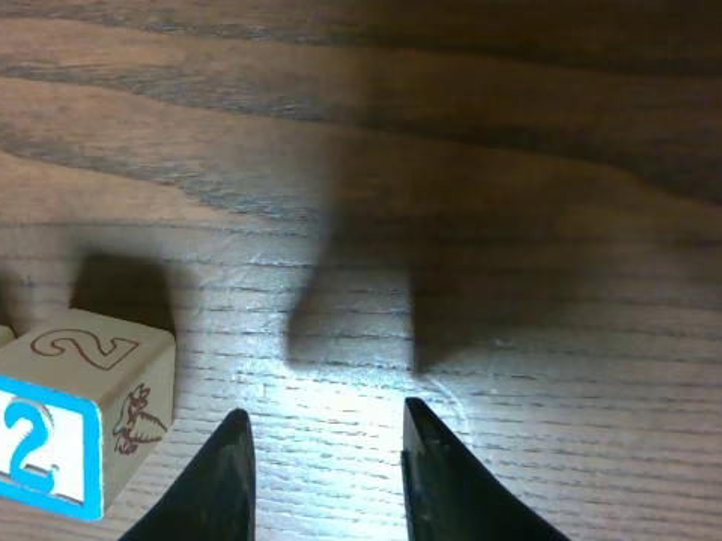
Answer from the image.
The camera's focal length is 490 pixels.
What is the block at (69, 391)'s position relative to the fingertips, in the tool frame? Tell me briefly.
45 millimeters left, 13 millimeters up and 0 millimeters back to reach the block at (69, 391).
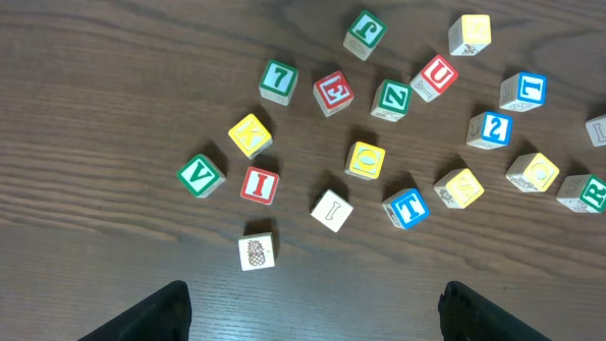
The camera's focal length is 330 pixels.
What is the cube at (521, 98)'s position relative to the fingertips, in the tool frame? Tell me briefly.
214 millimeters right, 3 millimeters up and 269 millimeters forward to reach the cube at (521, 98).
